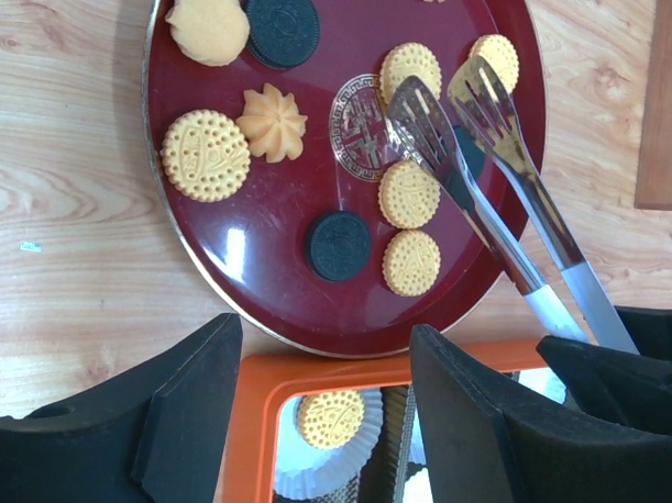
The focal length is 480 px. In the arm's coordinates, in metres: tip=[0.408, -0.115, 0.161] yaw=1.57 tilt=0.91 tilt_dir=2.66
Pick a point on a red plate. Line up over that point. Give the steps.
Red plate: pixel (346, 319)
Spot straight below the gripper: (209, 282)
Offset right in the image ≈ 0.104 m
Offset up in the image ≈ -0.033 m
Image right, in the arm's axes = (cos(yaw), sin(yaw)) = (cos(1.57), sin(1.57)) = (0.001, 1.000)
Image up, in the arm's axes = (-sin(yaw), cos(yaw)) = (-1.000, 0.001)
Move = offset right · image right + offset up · image up = 0.104 · (0.001, 1.000) + (-0.033) · (-1.000, 0.001) = (0.033, 0.104) m
New position = tip + move = (0.408, -0.115) + (0.033, 0.104) = (0.441, -0.011) m
Length of the move = √(0.033² + 0.104²) = 0.109 m
Lined up already (within 0.02 m)? 0.109 ≥ 0.02, so no
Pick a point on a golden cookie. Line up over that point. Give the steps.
Golden cookie: pixel (205, 148)
Spot straight below the gripper: (209, 282)
Offset right in the image ≈ 0.000 m
Offset up in the image ≈ 0.071 m
Image right, in the arm's axes = (cos(yaw), sin(yaw)) = (cos(1.57), sin(1.57)) = (0.001, 1.000)
Image up, in the arm's axes = (-sin(yaw), cos(yaw)) = (-1.000, 0.001)
Move = offset right · image right + offset up · image up = 0.000 · (0.001, 1.000) + 0.071 · (-1.000, 0.001) = (-0.071, 0.000) m
New position = tip + move = (0.408, -0.115) + (-0.071, 0.000) = (0.337, -0.115) m
Length of the move = √((-0.071)² + 0.000²) = 0.071 m
Lined up already (within 0.02 m)? 0.071 ≥ 0.02, so no
